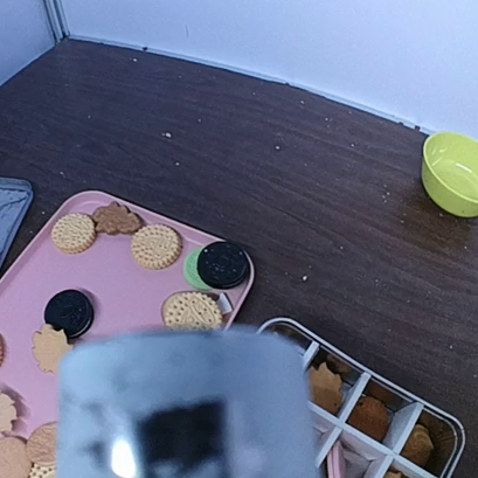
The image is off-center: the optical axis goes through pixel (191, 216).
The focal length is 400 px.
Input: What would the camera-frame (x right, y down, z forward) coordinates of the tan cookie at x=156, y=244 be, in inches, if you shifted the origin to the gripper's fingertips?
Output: -1.4, -1.0, 11.3
